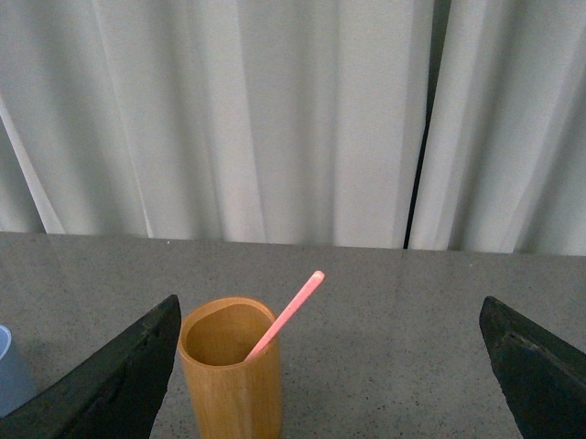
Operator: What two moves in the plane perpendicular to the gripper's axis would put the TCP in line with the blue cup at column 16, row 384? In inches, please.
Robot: 10.4 in to the left, 8.9 in down
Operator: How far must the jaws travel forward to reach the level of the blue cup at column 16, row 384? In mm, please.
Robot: 138 mm
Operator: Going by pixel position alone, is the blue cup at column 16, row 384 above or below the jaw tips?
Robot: below
